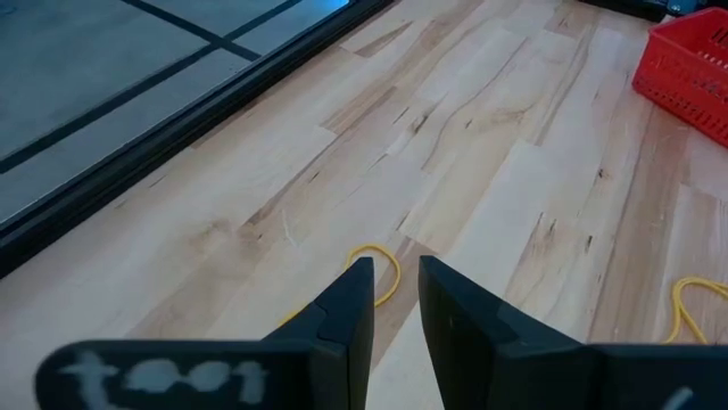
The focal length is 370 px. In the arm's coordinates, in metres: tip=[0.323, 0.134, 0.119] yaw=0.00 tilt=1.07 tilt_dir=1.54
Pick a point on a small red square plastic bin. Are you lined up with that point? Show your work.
Small red square plastic bin: pixel (680, 75)
Going straight down, the gripper lands at: (373, 391)
Error right in the image ≈ 0.279 m
Error up in the image ≈ 0.256 m
Image right, in the arm's axes = (cos(yaw), sin(yaw)) = (cos(0.00), sin(0.00)) = (1.000, 0.000)
Image up, in the arm's axes = (-sin(yaw), cos(yaw)) = (0.000, 1.000)
Move = error right · image right + error up · image up = 0.279 · (1.000, 0.000) + 0.256 · (0.000, 1.000) = (0.279, 0.256) m
Goal = tip + move = (0.323, 0.134) + (0.279, 0.256) = (0.602, 0.390) m
Distance to move = √(0.279² + 0.256²) = 0.379 m
Lined up (within 0.02 m)? 0.379 ≥ 0.02, so no
